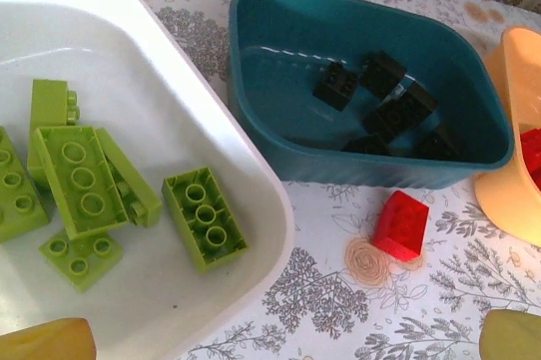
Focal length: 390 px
Question: If this image were projected onto a see-through screen, is the red lego at pixel <398, 236> on the right or left for viewers on the projector's side? Return JSON.
Answer: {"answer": "right"}

Question: Where should a robot be, right or left of the lime green brick at pixel <3, 200>, to push it away from the side edge of the picture it's nearest? Return JSON.
Answer: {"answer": "left"}

Question: If the image were flipped top to bottom before planning, on which side, left or right, would the lime green brick at pixel <3, 200> appear? Return JSON.
Answer: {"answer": "left"}

